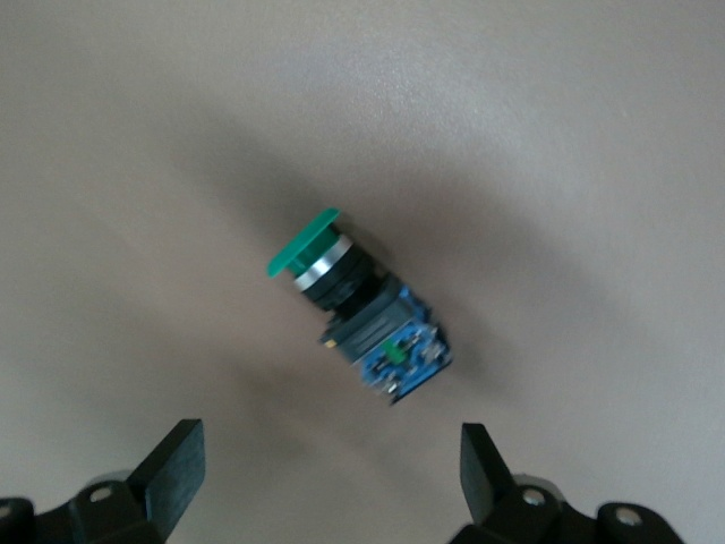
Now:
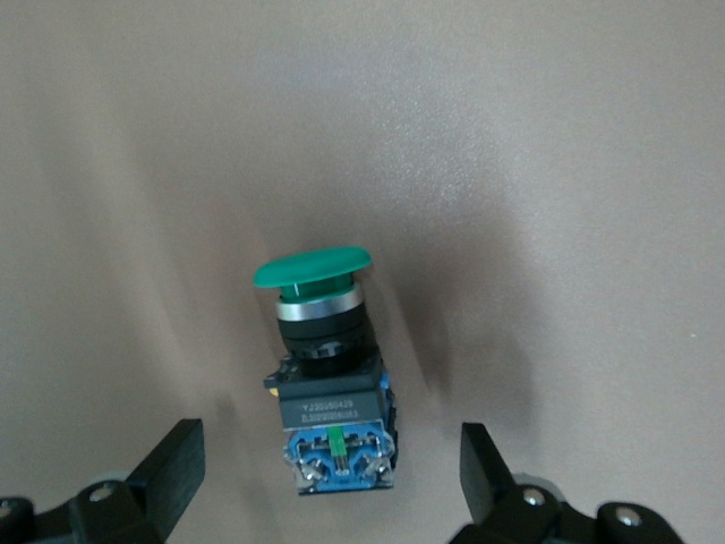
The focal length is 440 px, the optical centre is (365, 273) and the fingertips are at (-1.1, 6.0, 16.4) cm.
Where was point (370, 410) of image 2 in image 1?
[399, 316]
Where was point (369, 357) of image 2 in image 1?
[384, 281]
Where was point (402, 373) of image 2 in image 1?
[420, 279]
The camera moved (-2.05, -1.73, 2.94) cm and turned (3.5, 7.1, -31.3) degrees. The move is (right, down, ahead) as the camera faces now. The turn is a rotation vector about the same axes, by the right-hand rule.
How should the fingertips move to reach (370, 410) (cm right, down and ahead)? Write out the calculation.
Same point in image 1: (399, 316)
Lens distortion: small
With the camera's turn undone = (399, 316) rotated by (-3.5, -7.1, 31.3) degrees = (312, 339)
Disparity in y = 339 - 410 = -71 px
Pixels from centre = 339 - 273 = 66 px
Depth = (focal length * move down - pixels from centre * move ahead) / disparity = (440 * (-1.73) - 66 * 2.94) / (-71) = (-761.2 - 194.04) / (-71) = -955.24 / (-71) = 13.5 cm
Right of the camera = (x - centre x) * depth / focal length = (370 - 365) * 13.5 / 440 = 0.2 cm
Down from the camera = (y - centre y) * depth / focal length = (410 - 273) * 13.5 / 440 = 4.2 cm
From the fingertips = (right, down, depth) - fingertips = (0.2, 4.2, 13.5) - (-1.1, 6.0, 16.4) = (1.3, -1.8, -2.9) cm
Between the fingers? no
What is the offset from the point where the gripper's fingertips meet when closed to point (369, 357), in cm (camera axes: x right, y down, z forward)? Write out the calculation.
Same point in image 1: (384, 281)
Lens distortion: small
With the camera's turn undone = (384, 281) rotated by (-3.5, -7.1, 31.3) degrees = (318, 301)
Disparity in y = 301 - 357 = -56 px
Pixels from centre = 301 - 273 = 28 px
Depth = (focal length * move down - pixels from centre * move ahead) / disparity = (440 * (-1.73) - 28 * 2.94) / (-56) = (-761.2 - 82.32) / (-56) = -843.52 / (-56) = 15.1 cm
Right of the camera = (x - centre x) * depth / focal length = (369 - 365) * 15.1 / 440 = 0.1 cm
Down from the camera = (y - centre y) * depth / focal length = (357 - 273) * 15.1 / 440 = 2.9 cm
From the fingertips = (right, down, depth) - fingertips = (0.1, 2.9, 15.1) - (-1.1, 6.0, 16.4) = (1.2, -3.1, -1.3) cm
Between the fingers? no
